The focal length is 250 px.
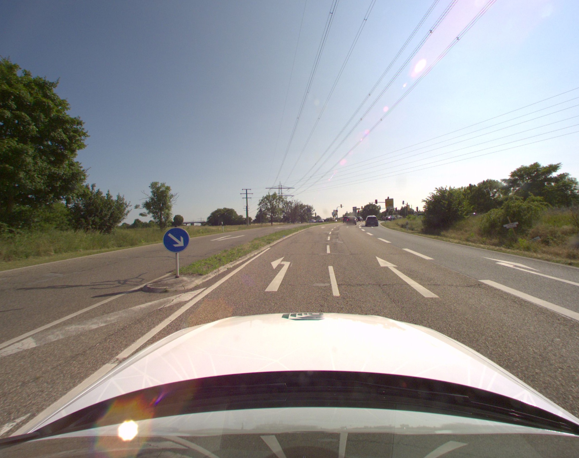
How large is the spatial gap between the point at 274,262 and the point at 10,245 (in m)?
12.6

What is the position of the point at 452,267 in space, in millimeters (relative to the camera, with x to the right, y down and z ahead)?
(4831, 1110, 7342)

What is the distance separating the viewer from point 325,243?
14.7 meters

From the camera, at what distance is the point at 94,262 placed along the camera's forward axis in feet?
32.5

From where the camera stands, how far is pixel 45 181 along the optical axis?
42.0 feet

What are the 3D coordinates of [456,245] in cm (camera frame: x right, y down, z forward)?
(838, 82, 1238)

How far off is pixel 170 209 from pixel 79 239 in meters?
11.1

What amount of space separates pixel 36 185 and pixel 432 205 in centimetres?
2713

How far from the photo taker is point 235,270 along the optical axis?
7.72m

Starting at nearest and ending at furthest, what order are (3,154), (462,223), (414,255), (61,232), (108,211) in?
(414,255) < (3,154) < (61,232) < (108,211) < (462,223)

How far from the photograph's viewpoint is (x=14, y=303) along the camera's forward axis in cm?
514

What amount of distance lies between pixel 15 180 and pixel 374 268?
15.3 meters

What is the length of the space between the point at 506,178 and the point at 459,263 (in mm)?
54228

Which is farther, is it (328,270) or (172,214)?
(172,214)

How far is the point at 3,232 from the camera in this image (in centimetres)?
1210

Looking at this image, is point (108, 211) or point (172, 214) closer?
point (108, 211)

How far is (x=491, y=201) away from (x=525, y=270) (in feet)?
182

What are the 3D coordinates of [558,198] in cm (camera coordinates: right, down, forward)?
(5159, -579, 4625)

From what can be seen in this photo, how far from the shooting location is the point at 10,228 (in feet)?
40.1

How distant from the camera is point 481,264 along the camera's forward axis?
7555 millimetres

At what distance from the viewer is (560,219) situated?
42.3 feet

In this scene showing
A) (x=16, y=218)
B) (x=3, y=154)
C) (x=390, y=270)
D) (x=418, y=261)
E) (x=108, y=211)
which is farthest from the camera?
(x=108, y=211)

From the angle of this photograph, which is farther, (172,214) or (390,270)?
(172,214)
